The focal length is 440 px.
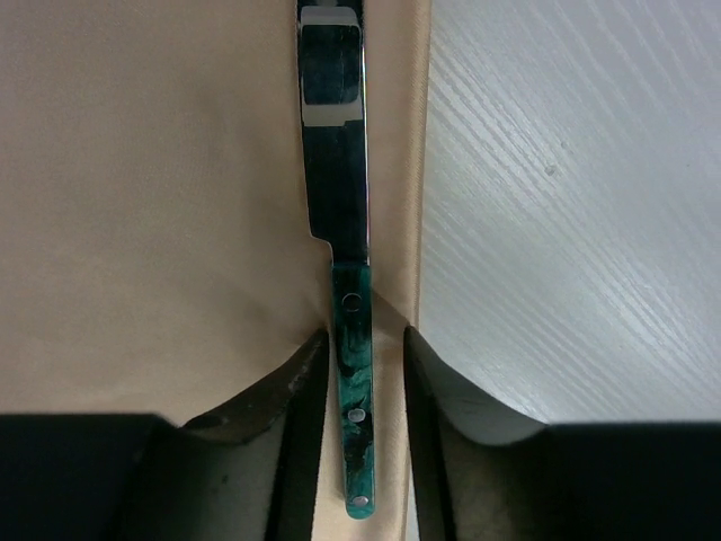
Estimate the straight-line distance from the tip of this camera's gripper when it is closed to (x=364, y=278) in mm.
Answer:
18

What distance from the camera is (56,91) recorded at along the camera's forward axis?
11.2 cm

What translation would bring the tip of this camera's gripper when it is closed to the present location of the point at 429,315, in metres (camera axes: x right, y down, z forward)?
(0.024, -0.004, 0.006)

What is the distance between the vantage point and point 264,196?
130mm

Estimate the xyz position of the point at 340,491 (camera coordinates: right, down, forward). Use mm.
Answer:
(-11, 94, 188)

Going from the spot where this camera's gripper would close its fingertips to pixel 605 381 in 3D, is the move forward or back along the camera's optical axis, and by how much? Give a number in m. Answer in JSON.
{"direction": "forward", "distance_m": 0.029}

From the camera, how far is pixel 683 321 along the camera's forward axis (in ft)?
0.56

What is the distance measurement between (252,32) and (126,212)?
0.06 meters

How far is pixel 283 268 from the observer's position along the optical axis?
0.14m

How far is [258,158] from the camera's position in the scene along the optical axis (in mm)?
125

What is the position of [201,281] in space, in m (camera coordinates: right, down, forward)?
(-0.052, 0.003, 0.139)

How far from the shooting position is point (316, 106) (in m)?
0.12

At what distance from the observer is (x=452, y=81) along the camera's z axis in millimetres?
122

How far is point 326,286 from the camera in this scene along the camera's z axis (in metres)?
0.14

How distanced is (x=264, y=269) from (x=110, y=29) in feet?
0.24

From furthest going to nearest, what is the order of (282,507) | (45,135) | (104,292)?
(104,292)
(45,135)
(282,507)

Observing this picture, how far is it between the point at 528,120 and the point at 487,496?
0.365ft

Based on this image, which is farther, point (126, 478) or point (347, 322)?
point (347, 322)

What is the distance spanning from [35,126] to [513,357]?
6.61 inches

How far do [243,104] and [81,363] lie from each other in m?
0.10

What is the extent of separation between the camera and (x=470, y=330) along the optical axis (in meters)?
0.16

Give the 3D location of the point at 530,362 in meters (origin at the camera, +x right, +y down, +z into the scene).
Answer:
(0.063, 0.035, 0.170)

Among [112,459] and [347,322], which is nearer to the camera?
[112,459]

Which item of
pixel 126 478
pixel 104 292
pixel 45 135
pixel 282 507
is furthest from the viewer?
pixel 104 292

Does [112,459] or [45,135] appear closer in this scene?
[112,459]

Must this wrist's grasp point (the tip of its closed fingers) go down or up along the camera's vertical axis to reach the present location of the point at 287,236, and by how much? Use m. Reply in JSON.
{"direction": "up", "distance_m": 0.030}

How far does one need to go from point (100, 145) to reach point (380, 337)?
10.2 centimetres
